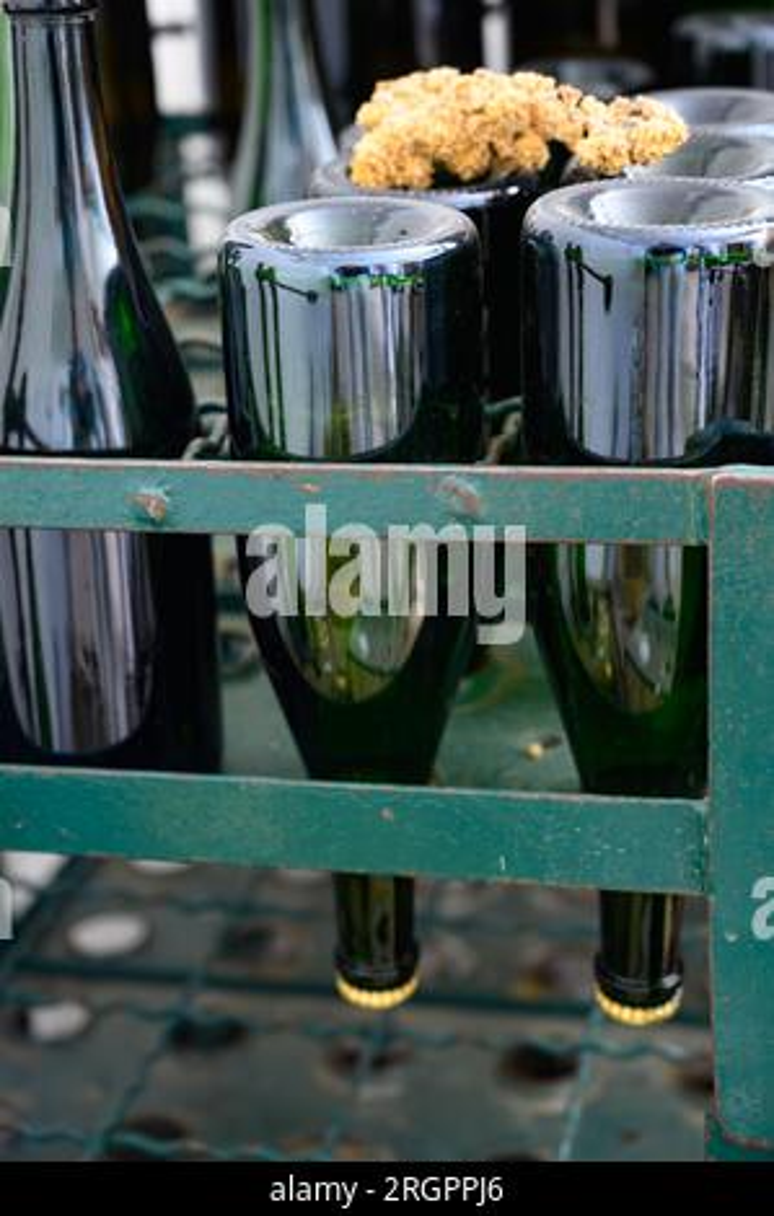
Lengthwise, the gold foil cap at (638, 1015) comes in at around 3.0 centimeters.
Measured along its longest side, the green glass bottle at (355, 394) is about 29.0 centimeters.
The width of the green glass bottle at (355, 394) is 8.6 centimeters.
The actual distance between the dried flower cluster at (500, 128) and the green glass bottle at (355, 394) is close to 15.9 centimeters.
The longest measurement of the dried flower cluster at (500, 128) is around 12.4 centimeters.
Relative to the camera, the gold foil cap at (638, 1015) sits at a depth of 114.9 centimeters.
